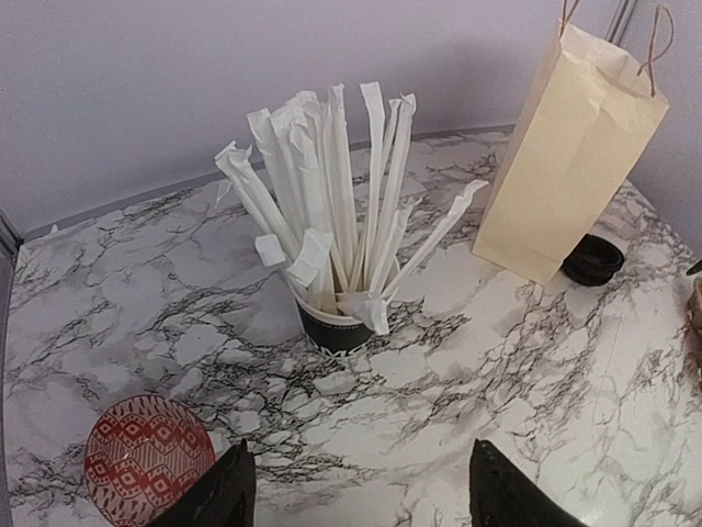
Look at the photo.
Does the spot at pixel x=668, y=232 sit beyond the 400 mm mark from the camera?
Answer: Yes.
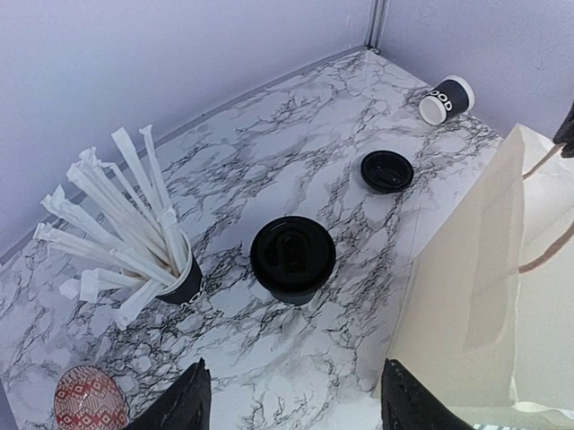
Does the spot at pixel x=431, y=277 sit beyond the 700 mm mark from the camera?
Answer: No.
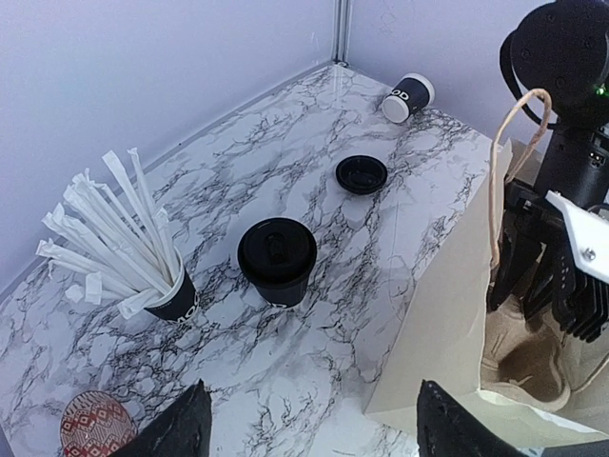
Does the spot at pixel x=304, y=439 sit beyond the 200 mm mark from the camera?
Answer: Yes.
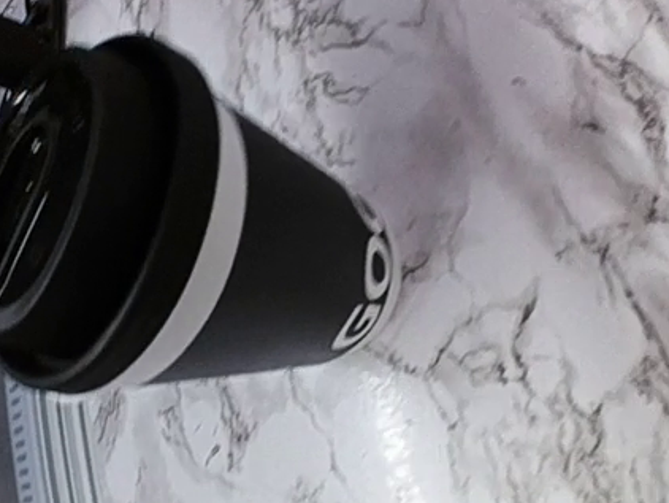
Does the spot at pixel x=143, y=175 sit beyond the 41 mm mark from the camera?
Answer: Yes.
